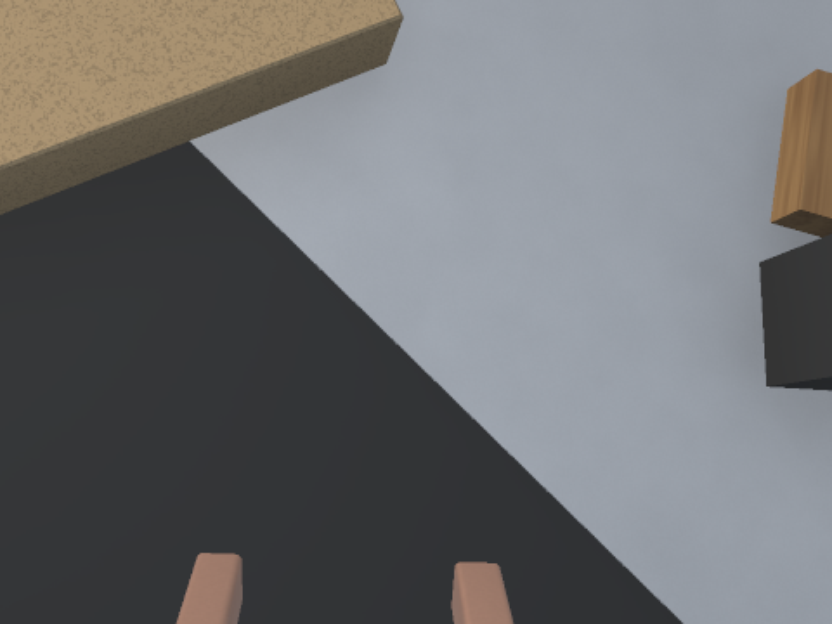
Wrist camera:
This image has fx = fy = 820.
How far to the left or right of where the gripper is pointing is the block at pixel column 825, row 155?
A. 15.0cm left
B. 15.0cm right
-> B
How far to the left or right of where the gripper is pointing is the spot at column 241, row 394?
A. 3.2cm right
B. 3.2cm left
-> B
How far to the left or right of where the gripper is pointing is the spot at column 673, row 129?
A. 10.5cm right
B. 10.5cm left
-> A
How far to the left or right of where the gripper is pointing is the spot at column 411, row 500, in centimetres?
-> 1.7cm right
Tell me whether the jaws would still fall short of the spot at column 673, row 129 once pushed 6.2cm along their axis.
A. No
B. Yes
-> B
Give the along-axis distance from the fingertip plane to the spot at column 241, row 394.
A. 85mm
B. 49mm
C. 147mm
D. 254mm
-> A
